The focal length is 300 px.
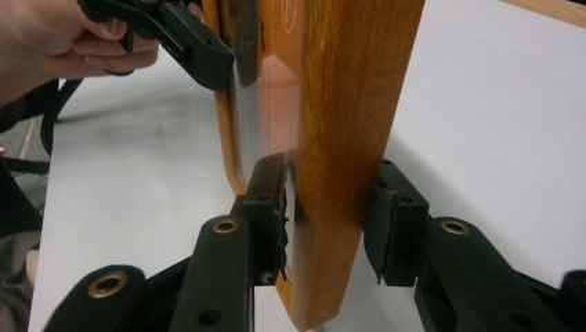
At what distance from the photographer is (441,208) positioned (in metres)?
0.186

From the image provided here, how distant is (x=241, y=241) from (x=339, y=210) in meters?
0.032

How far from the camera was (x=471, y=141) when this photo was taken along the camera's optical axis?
217 mm

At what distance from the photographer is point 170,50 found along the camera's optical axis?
14.5cm

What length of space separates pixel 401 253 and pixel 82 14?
206mm

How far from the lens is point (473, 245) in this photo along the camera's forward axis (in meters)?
0.062

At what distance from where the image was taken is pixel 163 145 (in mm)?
264

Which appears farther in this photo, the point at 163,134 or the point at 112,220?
the point at 163,134

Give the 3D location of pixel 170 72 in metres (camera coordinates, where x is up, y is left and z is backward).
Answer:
(0.108, 0.141, -0.348)

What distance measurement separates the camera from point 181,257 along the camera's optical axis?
0.619ft

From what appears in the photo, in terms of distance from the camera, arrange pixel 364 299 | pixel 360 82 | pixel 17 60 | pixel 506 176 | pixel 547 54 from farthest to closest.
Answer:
pixel 547 54 > pixel 17 60 > pixel 506 176 > pixel 364 299 > pixel 360 82

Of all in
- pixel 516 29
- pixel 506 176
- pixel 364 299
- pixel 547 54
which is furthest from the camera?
pixel 516 29

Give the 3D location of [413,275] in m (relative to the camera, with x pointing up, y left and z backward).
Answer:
(-0.028, -0.031, -0.077)

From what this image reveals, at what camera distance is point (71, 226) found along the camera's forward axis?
8.60 inches

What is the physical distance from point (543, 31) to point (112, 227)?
42.5cm

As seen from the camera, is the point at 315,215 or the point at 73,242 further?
the point at 73,242

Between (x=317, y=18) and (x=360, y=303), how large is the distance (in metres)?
0.145

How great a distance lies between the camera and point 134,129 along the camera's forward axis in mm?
286

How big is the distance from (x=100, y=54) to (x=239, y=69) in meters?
0.133

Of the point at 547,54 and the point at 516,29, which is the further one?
the point at 516,29

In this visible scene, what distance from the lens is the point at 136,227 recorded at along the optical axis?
0.687 ft

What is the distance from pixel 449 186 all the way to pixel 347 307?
0.103 m

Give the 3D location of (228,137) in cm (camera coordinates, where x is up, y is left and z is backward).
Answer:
(1.8, 4.0, -18.8)
